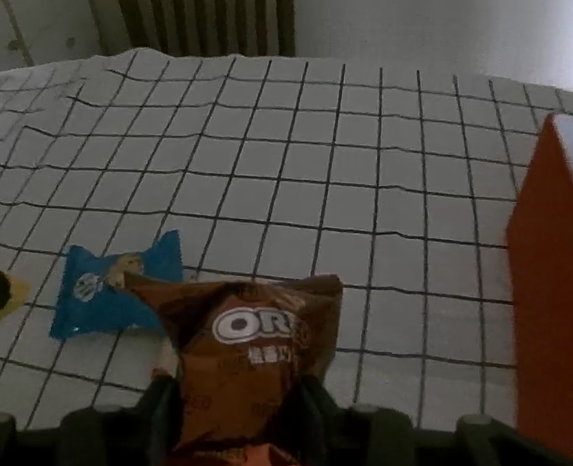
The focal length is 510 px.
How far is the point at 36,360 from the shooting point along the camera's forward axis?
298 millimetres

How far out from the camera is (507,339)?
0.969ft

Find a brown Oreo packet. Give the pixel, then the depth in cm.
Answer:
[249,369], 13.0 cm

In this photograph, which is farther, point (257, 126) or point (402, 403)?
point (257, 126)

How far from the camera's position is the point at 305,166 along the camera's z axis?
40.7 cm

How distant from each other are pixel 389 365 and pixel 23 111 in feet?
1.499

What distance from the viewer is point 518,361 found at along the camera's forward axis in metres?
0.280

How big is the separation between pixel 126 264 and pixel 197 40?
37.71 inches

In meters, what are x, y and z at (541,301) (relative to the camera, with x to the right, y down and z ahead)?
(0.144, 0.036, 0.260)

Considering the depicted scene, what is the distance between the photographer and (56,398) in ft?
0.919

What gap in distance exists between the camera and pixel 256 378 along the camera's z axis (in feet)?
0.423

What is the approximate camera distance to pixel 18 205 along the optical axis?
15.67 inches

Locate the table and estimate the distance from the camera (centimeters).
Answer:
(318, 155), 41.4 centimeters

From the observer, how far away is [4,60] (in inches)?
31.94

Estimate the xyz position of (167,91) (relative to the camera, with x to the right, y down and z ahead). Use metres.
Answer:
(-0.117, -0.143, 0.492)

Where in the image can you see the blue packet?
[112,293]

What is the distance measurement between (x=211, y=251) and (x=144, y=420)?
0.859ft

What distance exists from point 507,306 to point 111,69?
0.444 meters

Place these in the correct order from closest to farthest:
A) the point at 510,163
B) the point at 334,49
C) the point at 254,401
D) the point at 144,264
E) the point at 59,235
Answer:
the point at 254,401 < the point at 144,264 < the point at 59,235 < the point at 510,163 < the point at 334,49

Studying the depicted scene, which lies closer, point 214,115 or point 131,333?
point 131,333
